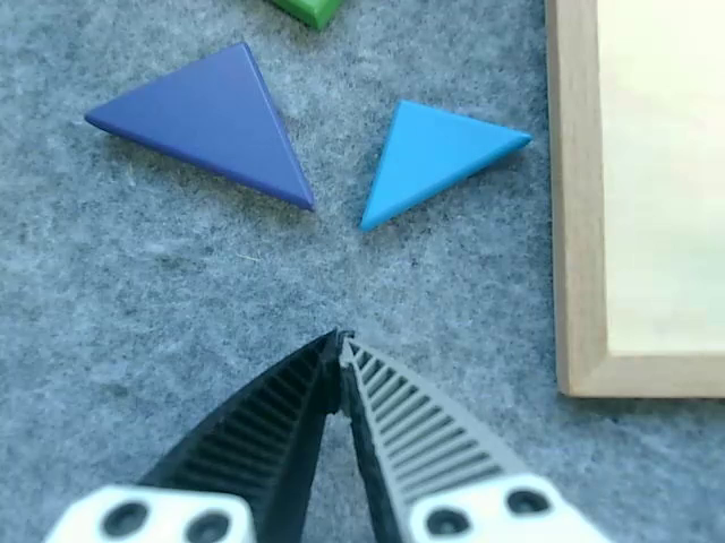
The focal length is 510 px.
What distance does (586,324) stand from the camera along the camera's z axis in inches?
4.81

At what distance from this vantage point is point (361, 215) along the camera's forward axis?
5.32 inches

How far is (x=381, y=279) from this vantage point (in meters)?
0.13

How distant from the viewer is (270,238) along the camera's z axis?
137 millimetres

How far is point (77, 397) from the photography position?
0.14 m

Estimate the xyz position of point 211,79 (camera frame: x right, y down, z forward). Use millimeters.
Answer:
(-38, -49, 131)

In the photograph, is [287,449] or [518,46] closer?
[287,449]

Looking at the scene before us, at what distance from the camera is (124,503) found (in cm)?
7.1

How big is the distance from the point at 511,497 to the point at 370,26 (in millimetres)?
120

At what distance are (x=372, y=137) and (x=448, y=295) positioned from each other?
4.7 centimetres

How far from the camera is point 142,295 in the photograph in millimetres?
138

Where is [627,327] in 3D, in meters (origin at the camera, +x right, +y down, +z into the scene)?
(0.065, 0.014, 0.126)

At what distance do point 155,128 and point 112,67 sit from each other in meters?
0.03

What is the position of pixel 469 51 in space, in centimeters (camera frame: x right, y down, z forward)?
(2.9, -5.8, 13.6)

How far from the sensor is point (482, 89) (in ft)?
0.44

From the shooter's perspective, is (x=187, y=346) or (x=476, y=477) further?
(x=187, y=346)

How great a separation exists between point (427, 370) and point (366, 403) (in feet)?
0.12

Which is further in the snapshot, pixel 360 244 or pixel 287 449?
pixel 360 244

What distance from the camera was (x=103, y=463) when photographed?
13.4 cm

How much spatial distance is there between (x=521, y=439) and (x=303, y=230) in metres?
0.08

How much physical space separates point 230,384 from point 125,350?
0.03 metres
